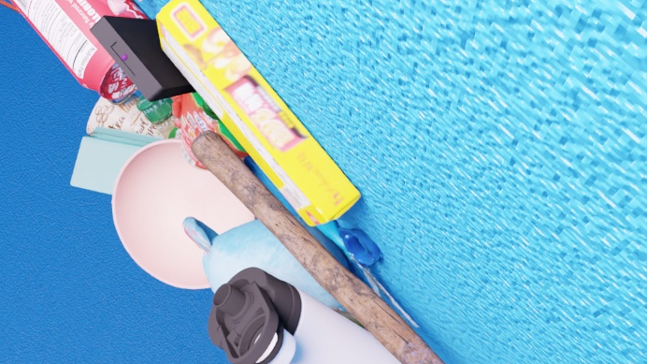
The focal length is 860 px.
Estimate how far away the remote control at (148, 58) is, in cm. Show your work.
Opposite edges: (114, 16), (179, 95)
Real span across the line of sight ~ 6.7 cm
Span in pixels = sqrt((179 - 114)**2 + (95 - 16)**2) = 102 px
Distance from the camera = focal length * real span / span in pixels = 860 * 6.7 / 102 = 56.5 cm
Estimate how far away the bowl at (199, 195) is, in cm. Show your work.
Opposite edges: (114, 190), (209, 286)
Real span across the line of sight ~ 13.3 cm
Span in pixels = sqrt((209 - 114)**2 + (286 - 190)**2) = 135 px
Distance from the camera = focal length * real span / span in pixels = 860 * 13.3 / 135 = 84.7 cm
